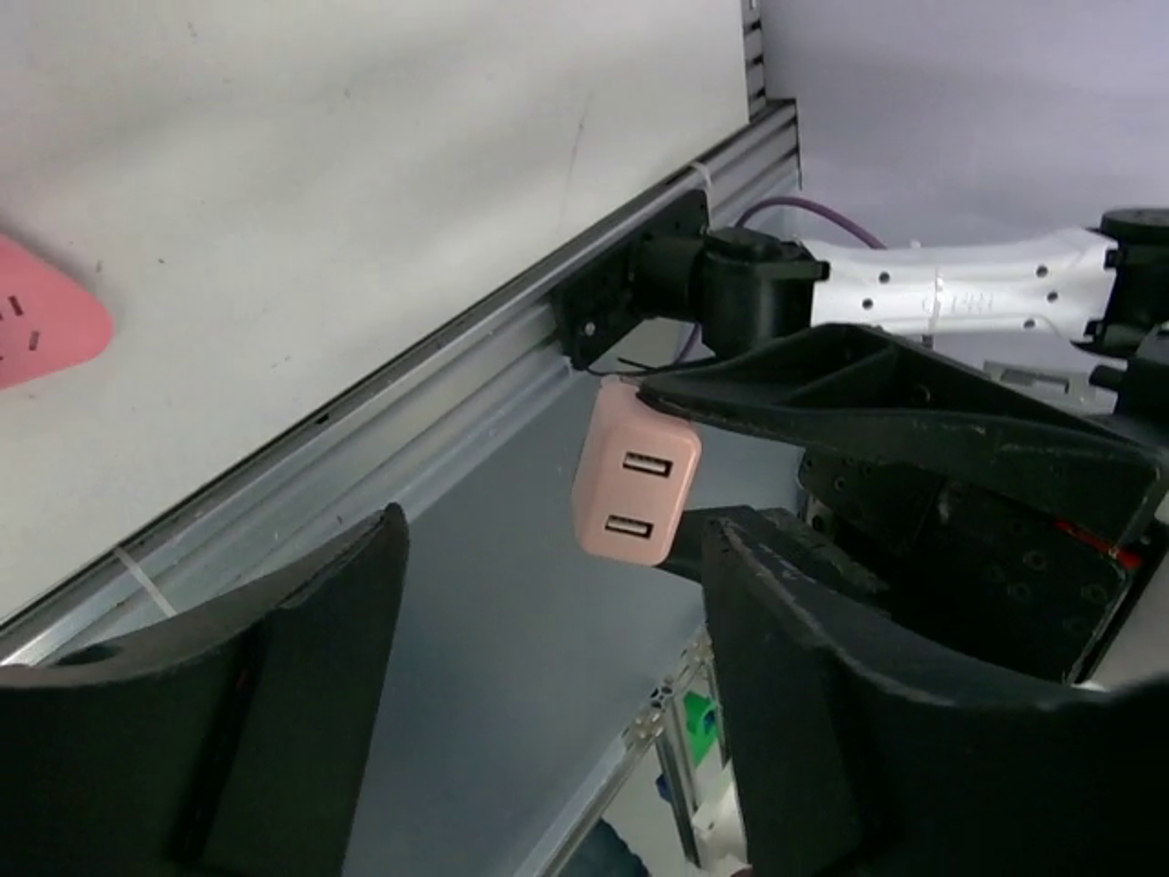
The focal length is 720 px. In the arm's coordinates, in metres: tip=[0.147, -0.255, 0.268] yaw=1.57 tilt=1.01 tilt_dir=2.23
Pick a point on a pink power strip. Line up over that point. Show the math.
Pink power strip: pixel (55, 327)
Spot straight below the gripper: (99, 354)
Offset right in the picture ≈ -0.022 m
Offset up in the picture ≈ 0.018 m
Picture right, in the arm's axes = (cos(yaw), sin(yaw)) = (cos(1.57), sin(1.57)) = (0.001, 1.000)
Picture up, in the arm's axes = (-sin(yaw), cos(yaw)) = (-1.000, 0.001)
Move = offset right × picture right + offset up × picture up = -0.022 × (0.001, 1.000) + 0.018 × (-1.000, 0.001) = (-0.018, -0.022) m
New position = tip + move = (0.147, -0.255) + (-0.018, -0.022) = (0.129, -0.277) m
Distance to move = √((-0.018)² + (-0.022)²) = 0.028 m
Lined up already (within 0.02 m)? 0.028 ≥ 0.02, so no
